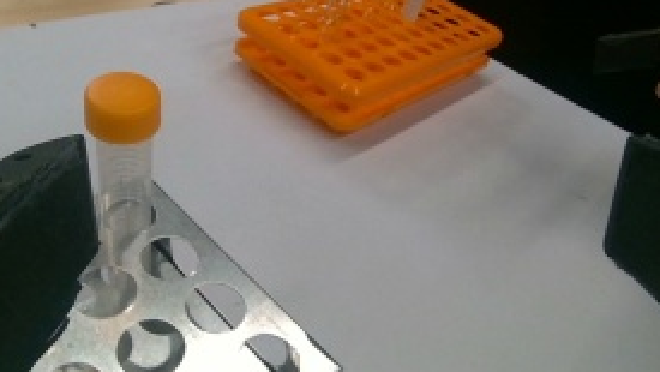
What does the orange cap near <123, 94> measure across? Probably around 2.0 centimeters.
